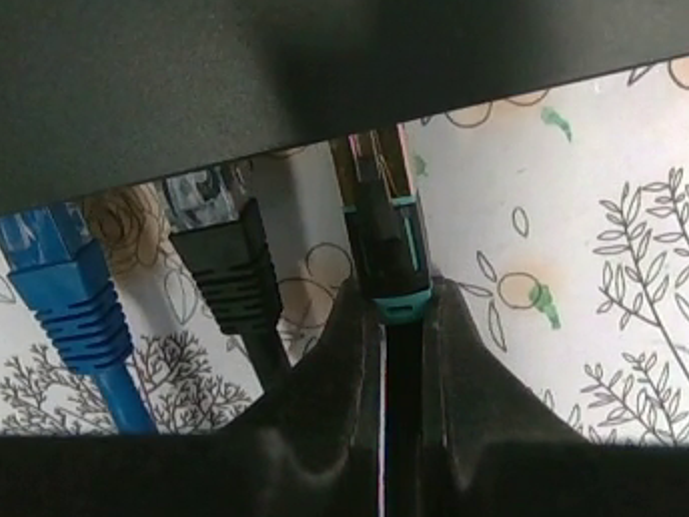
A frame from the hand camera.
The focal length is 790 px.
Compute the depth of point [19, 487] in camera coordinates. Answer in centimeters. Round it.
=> 4
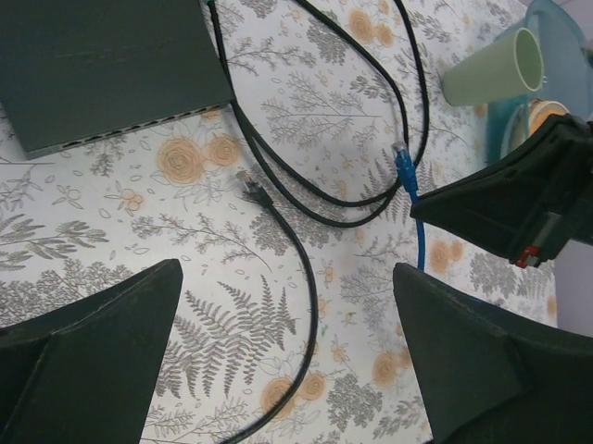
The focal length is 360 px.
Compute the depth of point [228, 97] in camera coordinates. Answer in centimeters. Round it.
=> 31
